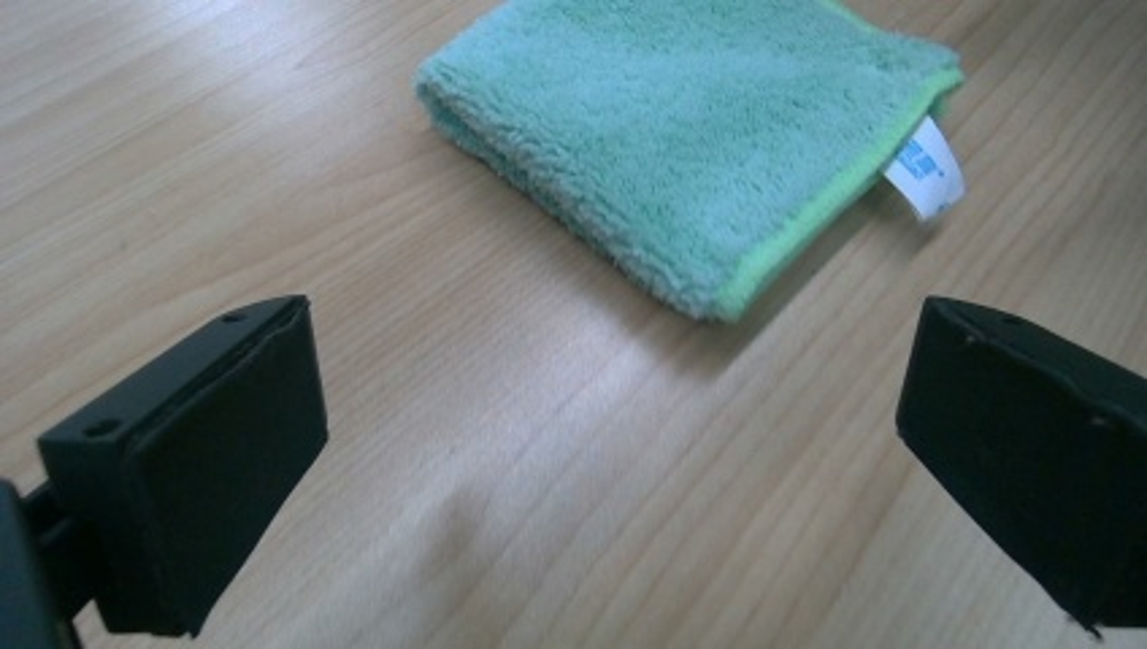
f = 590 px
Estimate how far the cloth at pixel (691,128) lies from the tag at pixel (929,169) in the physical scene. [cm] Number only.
6.7

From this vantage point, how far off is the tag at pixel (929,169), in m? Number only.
0.163

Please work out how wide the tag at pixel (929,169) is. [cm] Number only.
2.2

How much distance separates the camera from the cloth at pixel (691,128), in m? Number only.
0.171

